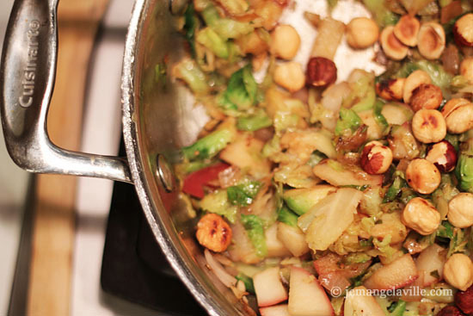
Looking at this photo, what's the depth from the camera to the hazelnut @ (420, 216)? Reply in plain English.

30.3 centimeters.

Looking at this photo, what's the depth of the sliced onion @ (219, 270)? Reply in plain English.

31.8 centimeters.

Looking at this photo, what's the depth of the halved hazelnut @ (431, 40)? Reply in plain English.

34.4 centimeters.

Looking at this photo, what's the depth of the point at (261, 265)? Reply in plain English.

32.9 centimeters.

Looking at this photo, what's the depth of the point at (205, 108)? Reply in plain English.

35.3 centimeters.

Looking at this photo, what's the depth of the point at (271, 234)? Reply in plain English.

32.7 centimeters.

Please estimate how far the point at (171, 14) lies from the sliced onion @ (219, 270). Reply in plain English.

Around 10.8 centimeters, point to point.

